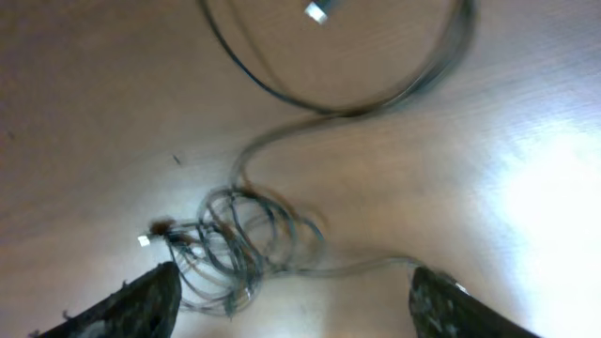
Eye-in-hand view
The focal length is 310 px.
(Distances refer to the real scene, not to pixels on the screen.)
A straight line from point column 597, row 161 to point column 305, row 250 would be 23.9 cm long.
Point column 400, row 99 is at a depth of 21.8 cm.
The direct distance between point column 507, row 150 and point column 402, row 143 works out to 7.5 cm.
